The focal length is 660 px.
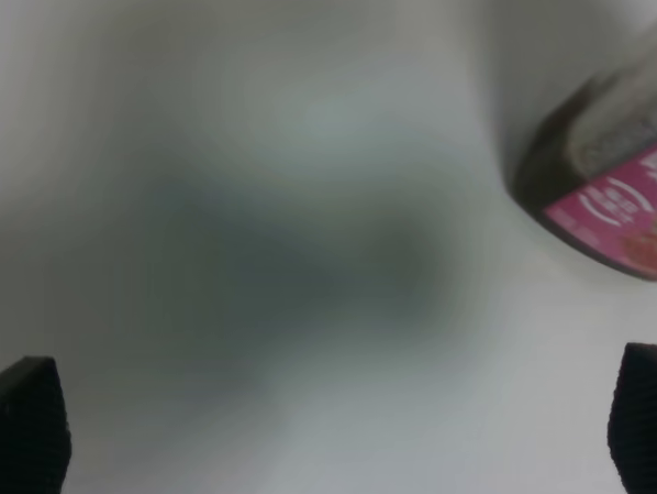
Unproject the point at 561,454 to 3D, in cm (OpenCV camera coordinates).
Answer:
(6.6, 5.9, 18.9)

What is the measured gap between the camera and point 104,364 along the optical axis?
0.574ft

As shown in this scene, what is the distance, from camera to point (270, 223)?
0.196m

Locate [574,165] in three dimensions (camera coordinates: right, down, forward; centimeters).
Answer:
(7.1, -2.4, 19.4)

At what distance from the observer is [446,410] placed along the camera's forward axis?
0.616ft

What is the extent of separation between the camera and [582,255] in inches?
8.35

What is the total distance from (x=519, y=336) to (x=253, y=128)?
102 millimetres

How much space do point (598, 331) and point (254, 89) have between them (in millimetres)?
129

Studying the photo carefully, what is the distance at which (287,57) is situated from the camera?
0.214 metres

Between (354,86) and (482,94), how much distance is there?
0.143ft

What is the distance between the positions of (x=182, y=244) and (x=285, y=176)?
0.124 feet

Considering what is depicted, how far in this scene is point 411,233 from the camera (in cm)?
20.4

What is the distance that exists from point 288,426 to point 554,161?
0.111m

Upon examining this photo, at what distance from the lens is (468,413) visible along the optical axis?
0.188 meters

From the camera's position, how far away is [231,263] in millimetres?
190

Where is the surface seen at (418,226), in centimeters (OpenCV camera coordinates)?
(2.8, -0.6, 20.5)

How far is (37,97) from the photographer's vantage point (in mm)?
201

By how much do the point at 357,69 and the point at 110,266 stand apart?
0.101 meters
